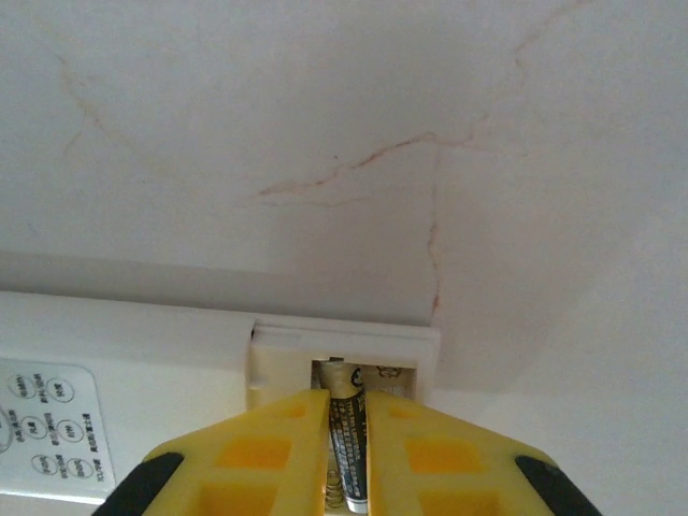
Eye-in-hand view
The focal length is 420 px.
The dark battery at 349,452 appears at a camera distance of 9.1 centimeters.
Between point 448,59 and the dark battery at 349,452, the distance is 8.1 centimeters.
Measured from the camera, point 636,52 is 7.2 centimeters away.
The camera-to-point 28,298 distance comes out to 9.1 centimeters.
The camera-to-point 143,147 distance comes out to 8.5 centimeters.
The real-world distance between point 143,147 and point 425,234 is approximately 6.0 centimeters.
